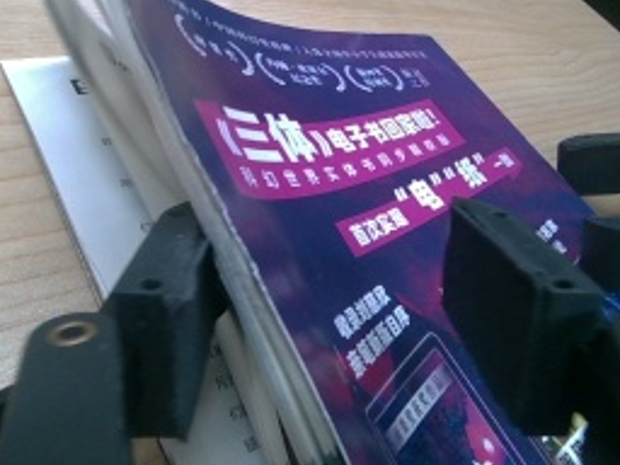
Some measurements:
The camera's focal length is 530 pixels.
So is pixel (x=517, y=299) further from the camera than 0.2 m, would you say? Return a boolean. false
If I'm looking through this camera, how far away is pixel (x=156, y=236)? 0.084 m
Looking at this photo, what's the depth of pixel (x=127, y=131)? 0.130 m
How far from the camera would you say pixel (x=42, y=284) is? 0.110 m
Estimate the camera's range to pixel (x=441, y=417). 0.117 m
